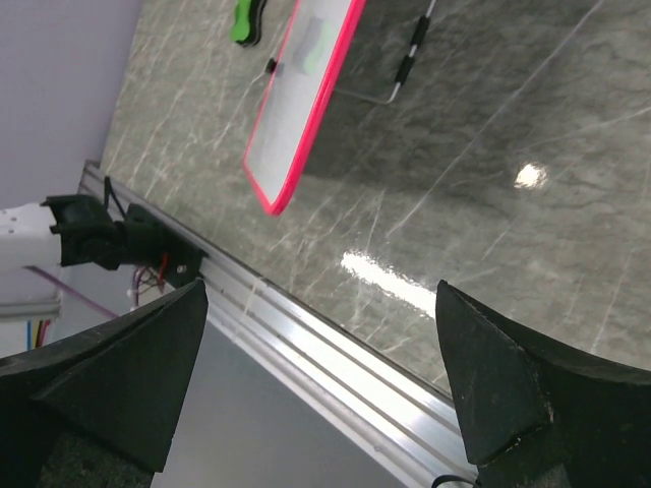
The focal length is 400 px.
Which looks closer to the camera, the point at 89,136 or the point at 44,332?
the point at 89,136

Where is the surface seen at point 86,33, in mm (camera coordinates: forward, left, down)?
(668, 417, -354)

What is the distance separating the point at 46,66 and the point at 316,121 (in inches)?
27.13

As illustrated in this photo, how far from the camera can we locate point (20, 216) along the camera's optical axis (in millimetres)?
451

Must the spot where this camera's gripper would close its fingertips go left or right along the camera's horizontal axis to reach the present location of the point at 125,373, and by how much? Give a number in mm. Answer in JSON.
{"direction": "left", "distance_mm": 43}

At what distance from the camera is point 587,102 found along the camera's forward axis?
0.987ft

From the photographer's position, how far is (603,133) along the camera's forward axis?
0.963ft

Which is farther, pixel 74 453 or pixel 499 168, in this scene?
pixel 499 168

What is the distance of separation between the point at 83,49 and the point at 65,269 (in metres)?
0.41

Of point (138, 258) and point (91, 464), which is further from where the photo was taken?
point (138, 258)

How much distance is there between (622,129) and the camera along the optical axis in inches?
11.32

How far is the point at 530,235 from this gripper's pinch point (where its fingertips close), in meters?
0.23

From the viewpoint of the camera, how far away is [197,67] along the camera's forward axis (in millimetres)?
582

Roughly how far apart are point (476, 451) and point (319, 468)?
0.36 m

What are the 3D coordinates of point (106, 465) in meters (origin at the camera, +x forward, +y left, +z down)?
(0.085, 0.049, 0.048)

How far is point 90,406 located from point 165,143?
60.7 cm

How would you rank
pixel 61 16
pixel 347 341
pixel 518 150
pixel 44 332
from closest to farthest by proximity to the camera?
1. pixel 518 150
2. pixel 347 341
3. pixel 61 16
4. pixel 44 332

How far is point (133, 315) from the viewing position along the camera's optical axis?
10.6cm

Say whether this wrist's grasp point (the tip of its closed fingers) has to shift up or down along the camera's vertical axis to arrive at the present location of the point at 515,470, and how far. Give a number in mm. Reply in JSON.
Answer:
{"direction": "down", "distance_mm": 29}

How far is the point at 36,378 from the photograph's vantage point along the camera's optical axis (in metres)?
0.07

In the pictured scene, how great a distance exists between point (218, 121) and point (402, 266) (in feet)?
1.11

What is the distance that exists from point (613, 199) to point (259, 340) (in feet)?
1.24

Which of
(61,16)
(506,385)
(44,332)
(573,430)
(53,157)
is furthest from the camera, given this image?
(44,332)

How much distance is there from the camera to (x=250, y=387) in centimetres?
47.9

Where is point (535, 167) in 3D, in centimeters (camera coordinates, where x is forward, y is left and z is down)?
(31.9, -16.2, -6.0)

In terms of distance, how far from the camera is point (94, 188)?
73.4 cm

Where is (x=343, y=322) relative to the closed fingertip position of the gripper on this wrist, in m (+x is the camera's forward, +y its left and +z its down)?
(0.262, -0.015, 0.065)
